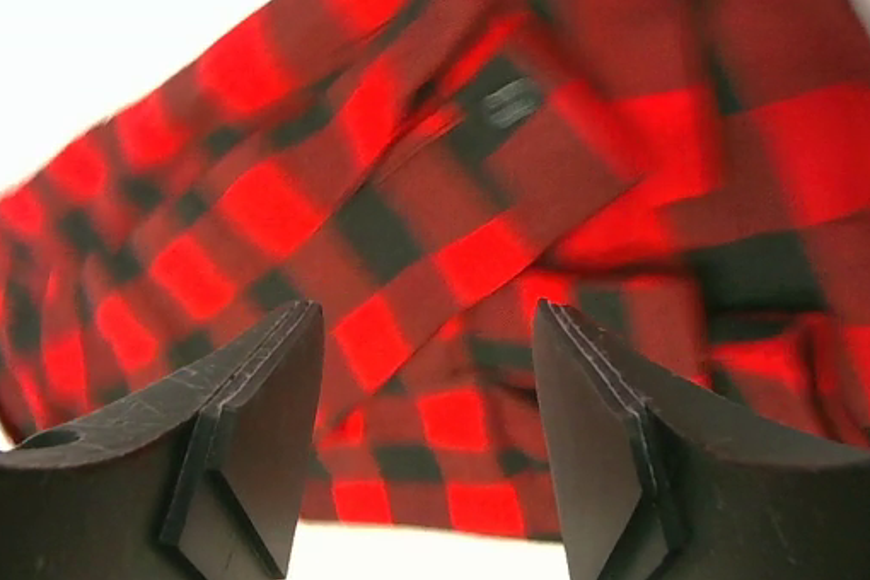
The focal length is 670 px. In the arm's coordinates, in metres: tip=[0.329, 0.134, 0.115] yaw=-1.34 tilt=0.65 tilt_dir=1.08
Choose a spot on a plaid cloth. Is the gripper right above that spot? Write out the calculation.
Plaid cloth: at (585, 81)
Going straight down, the gripper lands at: (566, 163)
Gap right in the image ≈ 0.003 m
Gap up in the image ≈ 0.028 m
Image right, in the arm's axes = (cos(yaw), sin(yaw)) = (cos(-1.34), sin(-1.34)) = (0.229, -0.973)
Image up, in the arm's axes = (-sin(yaw), cos(yaw)) = (0.973, 0.229)
Move = gap right * image right + gap up * image up = 0.003 * (0.229, -0.973) + 0.028 * (0.973, 0.229) = (0.028, 0.003) m
Goal = tip + move = (0.329, 0.134) + (0.028, 0.003) = (0.357, 0.137) m
Distance to move = sqrt(0.028^2 + 0.003^2) = 0.028 m
Lined up (within 0.02 m)? 0.028 >= 0.02, so no
